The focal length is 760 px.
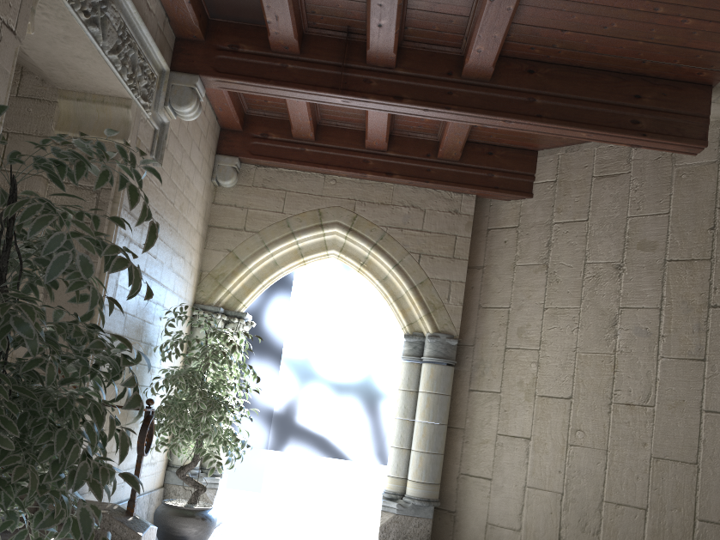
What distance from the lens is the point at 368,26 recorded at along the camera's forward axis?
4290 mm

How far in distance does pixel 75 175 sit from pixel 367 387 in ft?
20.7

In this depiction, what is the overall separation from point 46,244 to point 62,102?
9.52ft

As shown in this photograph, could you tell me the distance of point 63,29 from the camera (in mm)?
3448

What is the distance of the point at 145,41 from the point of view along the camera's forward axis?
4193 mm

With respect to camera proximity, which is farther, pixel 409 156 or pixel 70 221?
pixel 409 156

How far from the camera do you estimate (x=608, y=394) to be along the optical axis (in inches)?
207

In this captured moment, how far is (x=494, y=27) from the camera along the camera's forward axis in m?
4.08

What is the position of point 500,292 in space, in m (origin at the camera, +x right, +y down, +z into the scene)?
(1.14, 0.18, 6.11)

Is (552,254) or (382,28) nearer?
(382,28)

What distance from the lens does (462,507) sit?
5.89 m

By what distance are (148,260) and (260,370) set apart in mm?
3300

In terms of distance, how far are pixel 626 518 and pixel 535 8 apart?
3279mm

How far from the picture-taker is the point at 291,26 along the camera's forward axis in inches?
173

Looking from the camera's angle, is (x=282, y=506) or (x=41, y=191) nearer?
(x=41, y=191)

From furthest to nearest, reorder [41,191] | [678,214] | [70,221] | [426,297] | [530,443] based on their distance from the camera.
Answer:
[426,297] → [530,443] → [678,214] → [41,191] → [70,221]

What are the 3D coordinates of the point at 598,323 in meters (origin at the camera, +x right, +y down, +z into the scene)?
(1.73, 0.38, 5.44)

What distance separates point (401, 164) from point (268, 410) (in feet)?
10.1

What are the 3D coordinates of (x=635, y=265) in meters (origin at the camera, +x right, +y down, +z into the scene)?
(1.95, -0.03, 5.34)

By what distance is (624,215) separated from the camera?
217 inches

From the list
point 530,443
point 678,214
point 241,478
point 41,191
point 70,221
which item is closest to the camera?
point 70,221

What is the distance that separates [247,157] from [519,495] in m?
3.37

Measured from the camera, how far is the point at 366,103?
15.6ft
